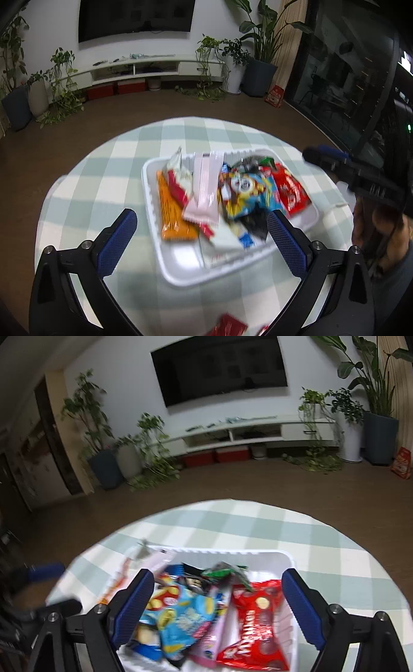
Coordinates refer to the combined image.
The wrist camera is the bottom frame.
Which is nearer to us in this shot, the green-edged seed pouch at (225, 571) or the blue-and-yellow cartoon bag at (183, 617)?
the blue-and-yellow cartoon bag
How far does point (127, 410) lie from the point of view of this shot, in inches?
76.3 in
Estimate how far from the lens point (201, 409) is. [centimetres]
182.0 cm
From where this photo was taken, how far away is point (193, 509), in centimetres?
43.5 cm
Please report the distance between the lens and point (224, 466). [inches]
76.3 in
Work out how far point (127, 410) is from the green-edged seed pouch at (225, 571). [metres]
2.369 m
